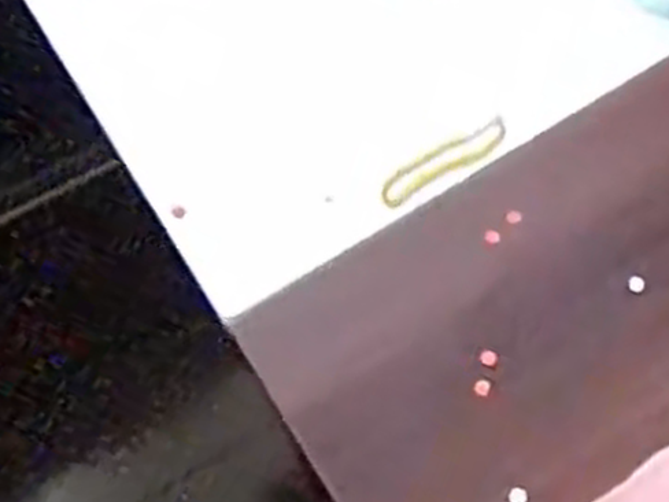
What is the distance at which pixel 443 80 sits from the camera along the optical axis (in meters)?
0.412

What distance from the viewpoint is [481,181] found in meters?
0.395

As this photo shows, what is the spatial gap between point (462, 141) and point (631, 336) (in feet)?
0.309

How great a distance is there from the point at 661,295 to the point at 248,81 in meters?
0.172

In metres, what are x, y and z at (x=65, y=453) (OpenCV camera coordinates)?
(-0.080, 0.060, 0.354)

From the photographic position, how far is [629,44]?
417 millimetres

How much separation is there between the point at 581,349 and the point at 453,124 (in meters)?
0.097

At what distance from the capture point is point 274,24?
426mm

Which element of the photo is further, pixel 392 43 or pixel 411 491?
pixel 392 43

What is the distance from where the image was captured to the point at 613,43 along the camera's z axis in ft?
1.369

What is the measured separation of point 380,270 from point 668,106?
0.130m

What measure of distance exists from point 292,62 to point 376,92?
3.5cm

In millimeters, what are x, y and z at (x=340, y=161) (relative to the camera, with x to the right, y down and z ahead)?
(3, -33, 399)

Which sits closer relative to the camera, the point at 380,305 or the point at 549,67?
the point at 380,305

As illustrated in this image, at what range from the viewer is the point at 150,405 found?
1.233ft

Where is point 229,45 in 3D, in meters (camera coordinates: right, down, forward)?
(-0.040, -0.080, 0.421)

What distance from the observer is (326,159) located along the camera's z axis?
15.70 inches

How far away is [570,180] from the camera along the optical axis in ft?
1.291

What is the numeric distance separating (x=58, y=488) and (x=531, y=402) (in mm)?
149

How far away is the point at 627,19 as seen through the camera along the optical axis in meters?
0.421
